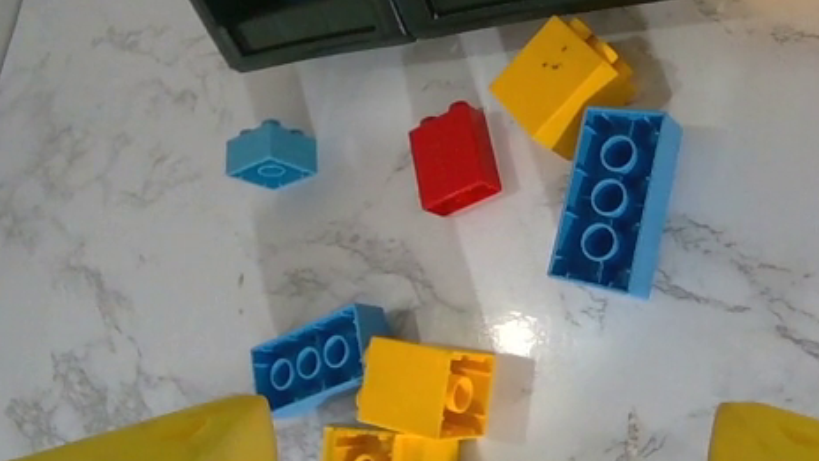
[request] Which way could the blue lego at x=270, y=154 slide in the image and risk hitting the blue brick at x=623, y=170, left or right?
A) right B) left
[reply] A
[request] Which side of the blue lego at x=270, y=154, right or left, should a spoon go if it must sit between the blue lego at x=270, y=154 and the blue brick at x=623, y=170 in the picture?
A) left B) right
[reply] B
